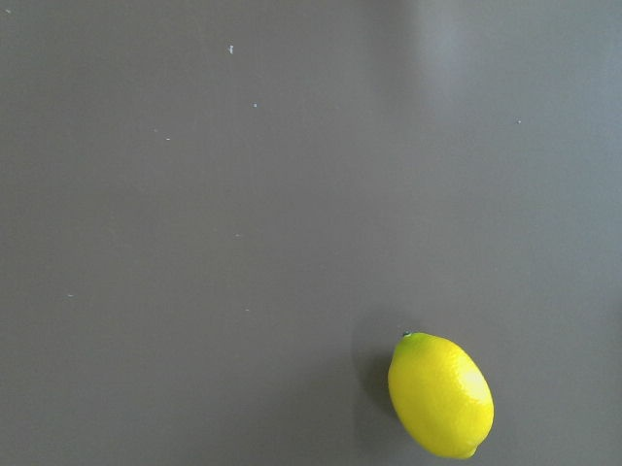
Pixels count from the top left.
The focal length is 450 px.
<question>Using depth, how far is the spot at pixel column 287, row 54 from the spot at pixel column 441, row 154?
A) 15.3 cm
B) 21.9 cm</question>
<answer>A)</answer>
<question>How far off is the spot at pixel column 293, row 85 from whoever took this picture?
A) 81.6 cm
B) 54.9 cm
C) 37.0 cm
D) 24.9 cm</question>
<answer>C)</answer>
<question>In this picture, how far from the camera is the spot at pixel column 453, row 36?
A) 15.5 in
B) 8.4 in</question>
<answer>A)</answer>
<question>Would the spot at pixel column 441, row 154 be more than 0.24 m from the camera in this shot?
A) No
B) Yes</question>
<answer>B)</answer>
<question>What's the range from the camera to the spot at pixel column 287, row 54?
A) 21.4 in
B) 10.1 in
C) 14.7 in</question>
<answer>C)</answer>
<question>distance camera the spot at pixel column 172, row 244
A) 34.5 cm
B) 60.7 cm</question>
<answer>A)</answer>
